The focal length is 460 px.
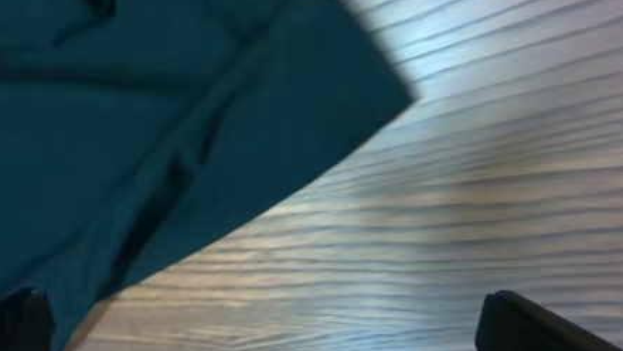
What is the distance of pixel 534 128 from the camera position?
21.4 cm

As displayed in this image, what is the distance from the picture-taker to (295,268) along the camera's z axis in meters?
0.256

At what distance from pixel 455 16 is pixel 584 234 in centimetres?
11.3

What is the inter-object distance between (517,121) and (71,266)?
278mm

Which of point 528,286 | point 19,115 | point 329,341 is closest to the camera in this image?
point 528,286

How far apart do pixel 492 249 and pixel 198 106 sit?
0.168 meters

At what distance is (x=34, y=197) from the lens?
0.298 metres

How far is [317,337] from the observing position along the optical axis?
0.259m

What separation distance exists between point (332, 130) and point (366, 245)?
0.062m

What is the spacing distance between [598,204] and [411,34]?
111 millimetres

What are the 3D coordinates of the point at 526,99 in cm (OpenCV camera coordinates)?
(9.5, -3.4, 21.3)

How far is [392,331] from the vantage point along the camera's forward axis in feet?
0.810

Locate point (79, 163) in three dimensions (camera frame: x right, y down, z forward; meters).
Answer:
(-0.150, -0.008, 0.284)

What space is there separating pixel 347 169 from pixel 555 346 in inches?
6.53

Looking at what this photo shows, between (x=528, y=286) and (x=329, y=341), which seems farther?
(x=329, y=341)

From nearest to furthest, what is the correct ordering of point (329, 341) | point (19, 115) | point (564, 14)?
point (564, 14) < point (329, 341) < point (19, 115)

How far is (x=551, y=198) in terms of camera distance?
0.217m

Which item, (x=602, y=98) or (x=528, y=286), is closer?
(x=602, y=98)

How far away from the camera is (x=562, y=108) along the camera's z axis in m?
0.210

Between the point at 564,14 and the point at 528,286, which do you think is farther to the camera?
the point at 528,286

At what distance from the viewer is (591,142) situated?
0.209 m

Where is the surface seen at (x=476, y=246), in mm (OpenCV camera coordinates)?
(77, 33, 229)

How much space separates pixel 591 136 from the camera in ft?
0.686
